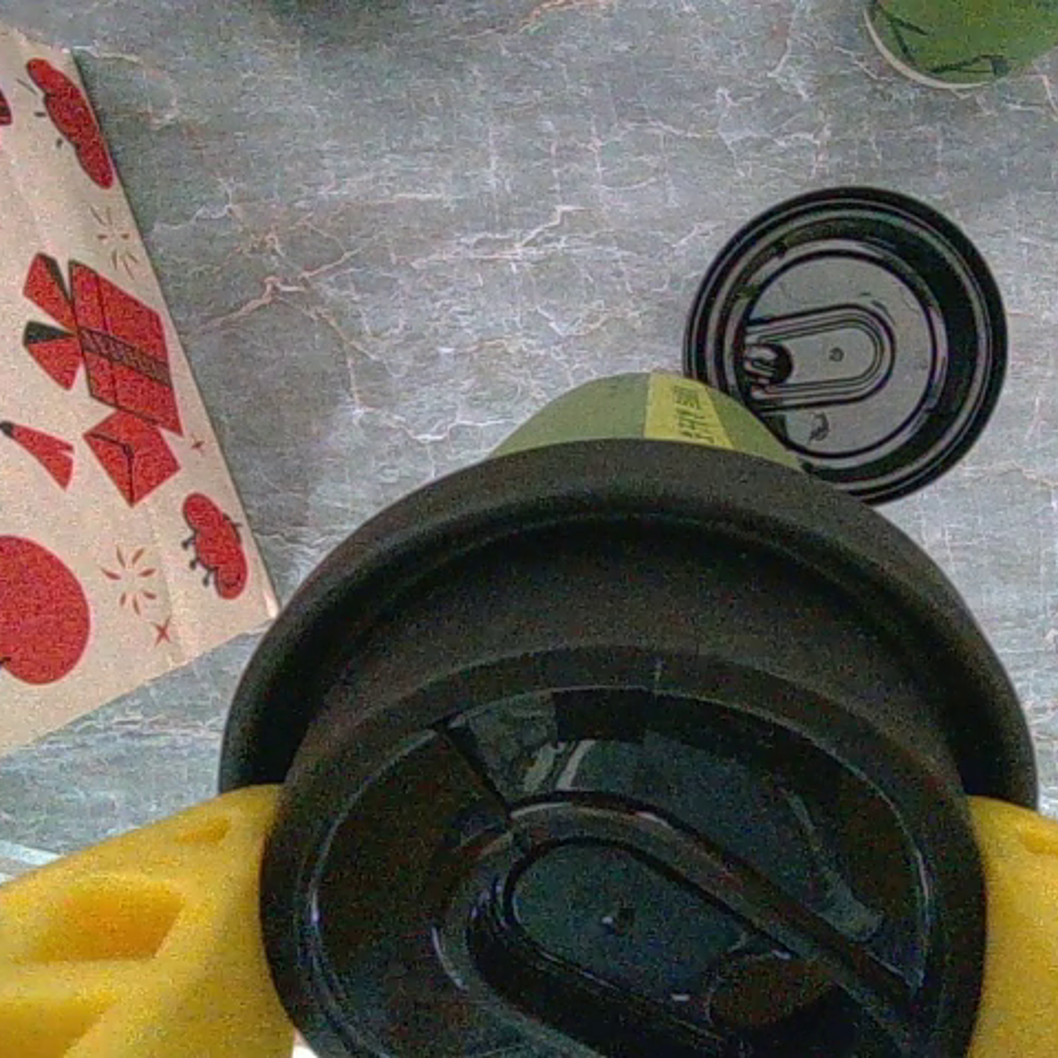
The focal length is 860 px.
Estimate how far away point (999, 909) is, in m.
0.078
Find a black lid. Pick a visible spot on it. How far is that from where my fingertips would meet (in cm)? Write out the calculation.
Where the fingertips would meet: at (640, 845), depth ≈ 9.3 cm
Black lid: at (851, 314), depth ≈ 25.6 cm
Forward = object depth − fingertip depth = 25.6 − 9.3 = 16.3 cm
Right of the fingertips ≈ 6.4 cm
Down from the fingertips ≈ -9.7 cm
Straight-line distance = √(forward² + right² + down²) = √(16.3² + 6.4² + (-9.7)²) = 20.0 cm
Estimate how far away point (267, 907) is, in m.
0.078
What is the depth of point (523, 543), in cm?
8.1
